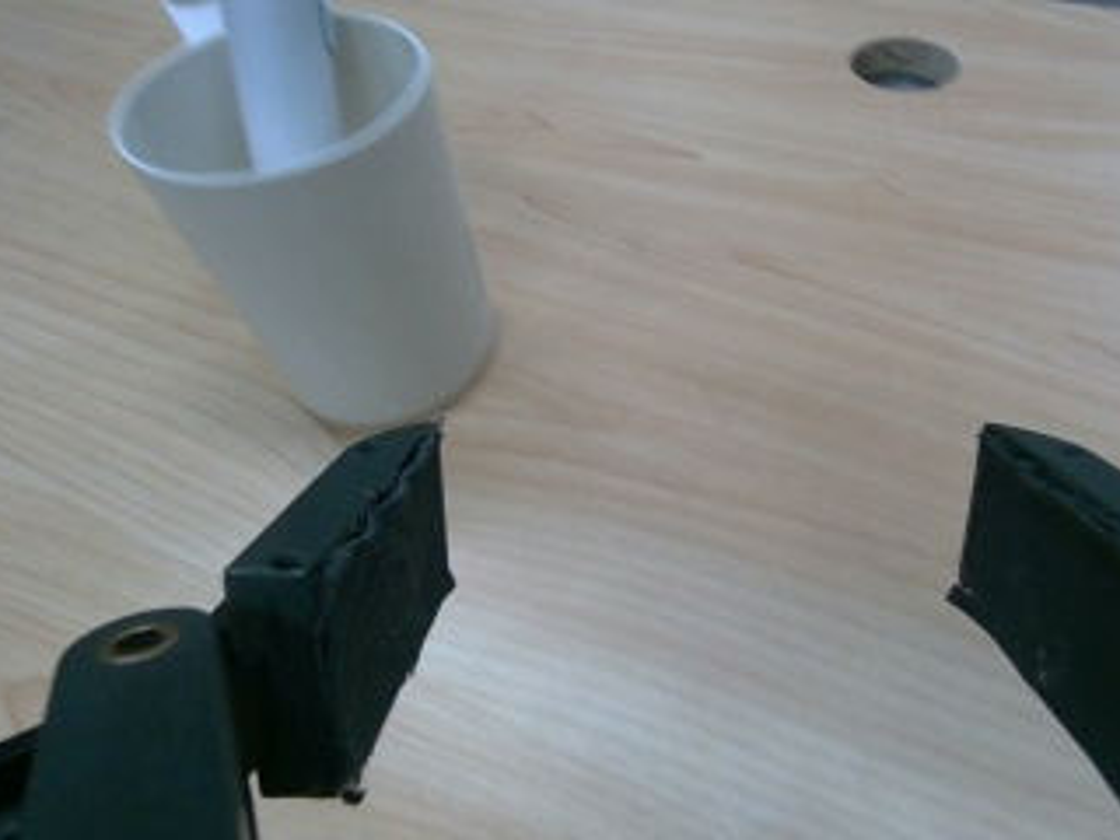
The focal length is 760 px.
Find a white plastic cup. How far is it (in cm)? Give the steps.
Pixel: (334, 246)
Edges: (200, 255), (456, 195)
Size in the image = sqrt((456 - 200)^2 + (255 - 195)^2) = 263 px
Actual size ≈ 6.5 cm
Distance from the camera = focal length * actual size / size in the image = 760 * 6.5 / 263 = 18.8 cm
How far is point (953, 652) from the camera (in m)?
0.189
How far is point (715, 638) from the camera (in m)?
0.195
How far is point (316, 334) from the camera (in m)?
0.209
